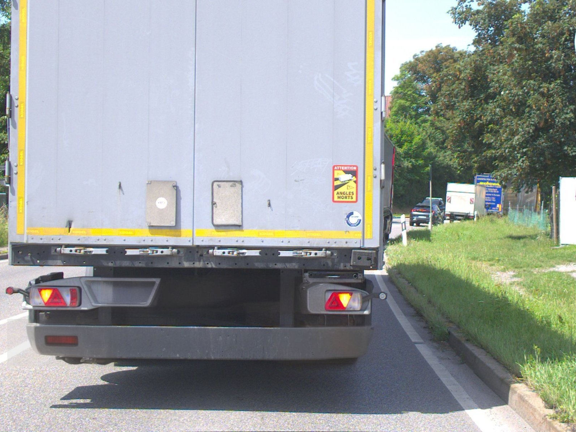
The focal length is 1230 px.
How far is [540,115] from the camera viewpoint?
35525mm

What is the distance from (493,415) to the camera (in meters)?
8.68

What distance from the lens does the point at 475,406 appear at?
897cm

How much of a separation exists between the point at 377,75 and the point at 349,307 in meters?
1.56

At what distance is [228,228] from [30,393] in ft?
6.74

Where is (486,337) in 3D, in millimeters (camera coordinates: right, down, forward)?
(1828, 1115, 11367)

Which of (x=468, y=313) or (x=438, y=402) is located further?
(x=468, y=313)

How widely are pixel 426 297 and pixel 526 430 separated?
7976mm

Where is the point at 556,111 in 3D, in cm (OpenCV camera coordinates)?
(757, -294, 3484)

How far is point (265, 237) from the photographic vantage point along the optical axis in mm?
8224

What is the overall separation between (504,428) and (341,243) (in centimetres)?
164

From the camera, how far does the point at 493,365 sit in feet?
33.5

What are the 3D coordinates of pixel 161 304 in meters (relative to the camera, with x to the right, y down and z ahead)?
(-0.87, 0.60, 8.44)

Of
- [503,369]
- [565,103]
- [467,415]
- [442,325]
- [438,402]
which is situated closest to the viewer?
[467,415]

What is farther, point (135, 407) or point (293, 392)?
point (293, 392)

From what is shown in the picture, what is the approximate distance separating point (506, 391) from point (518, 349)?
39.5 inches

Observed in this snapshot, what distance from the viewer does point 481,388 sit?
32.6ft

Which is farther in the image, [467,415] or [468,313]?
[468,313]

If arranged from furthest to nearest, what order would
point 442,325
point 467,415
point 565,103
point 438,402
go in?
point 565,103 > point 442,325 > point 438,402 > point 467,415

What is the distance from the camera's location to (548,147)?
115 ft

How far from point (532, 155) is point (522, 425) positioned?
2843cm

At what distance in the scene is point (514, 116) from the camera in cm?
3637

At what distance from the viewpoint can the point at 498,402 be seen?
9411mm
